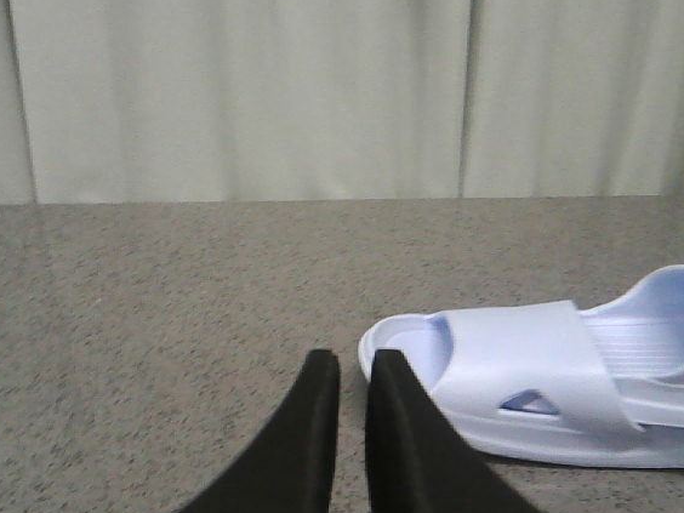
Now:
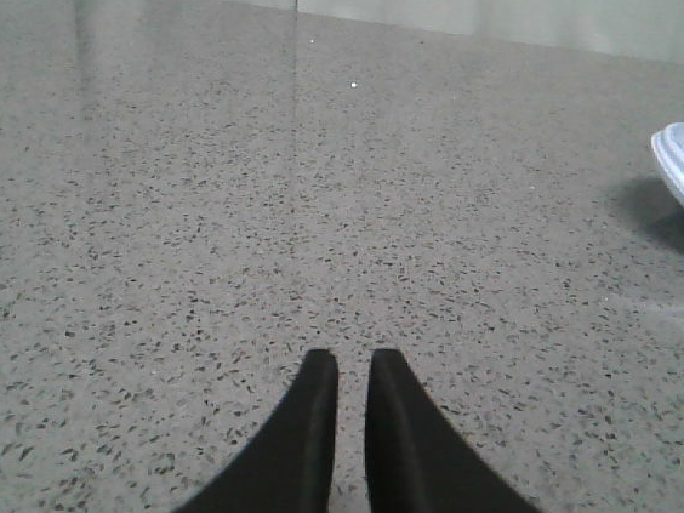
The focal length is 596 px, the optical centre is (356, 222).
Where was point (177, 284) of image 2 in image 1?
out of view
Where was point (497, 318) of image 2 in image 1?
out of view
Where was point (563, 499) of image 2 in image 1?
out of view
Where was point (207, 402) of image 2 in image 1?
out of view
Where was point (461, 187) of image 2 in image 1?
[205, 418]
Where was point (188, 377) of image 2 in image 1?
out of view
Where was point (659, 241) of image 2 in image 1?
hidden
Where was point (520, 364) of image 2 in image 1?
out of view
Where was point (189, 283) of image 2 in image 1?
out of view
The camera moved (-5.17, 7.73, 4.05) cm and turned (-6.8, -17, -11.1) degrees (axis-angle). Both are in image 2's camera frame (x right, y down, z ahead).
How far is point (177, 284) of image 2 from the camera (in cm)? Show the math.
Same point in image 1: out of view, so can't triangulate
Depth by eye ≈ 22.3 cm
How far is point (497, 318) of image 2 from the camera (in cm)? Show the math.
Same point in image 1: out of view, so can't triangulate
Depth by eye ≈ 22.6 cm
